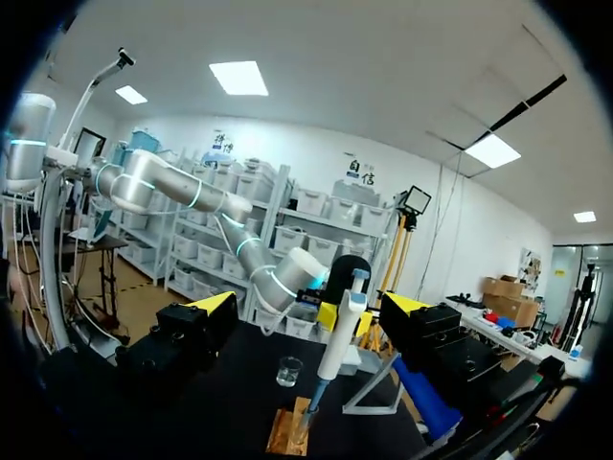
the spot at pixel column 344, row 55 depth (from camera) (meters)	1.21
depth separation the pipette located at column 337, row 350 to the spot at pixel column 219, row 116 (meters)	2.46
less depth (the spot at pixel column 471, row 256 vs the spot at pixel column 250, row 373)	spot at pixel column 250, row 373
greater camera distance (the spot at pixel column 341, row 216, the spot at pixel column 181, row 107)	spot at pixel column 181, row 107
